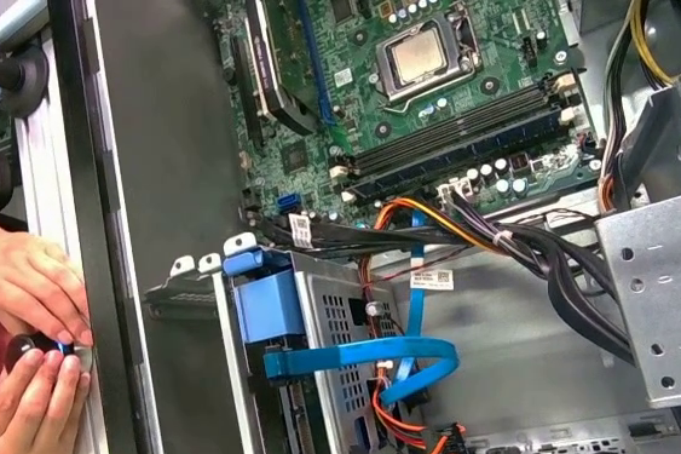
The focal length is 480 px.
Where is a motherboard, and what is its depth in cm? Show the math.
Position in the image: (371, 102)
Edges: (234, 113), (587, 113)
Apparent span = 587 - 234 = 353 px
Real span ≈ 26.3 cm
Distance from the camera = focal length * real span / apparent span = 480 * 26.3 / 353 = 35.8 cm
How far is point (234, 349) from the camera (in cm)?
21.8
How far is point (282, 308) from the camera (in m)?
0.208
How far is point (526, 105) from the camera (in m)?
0.296
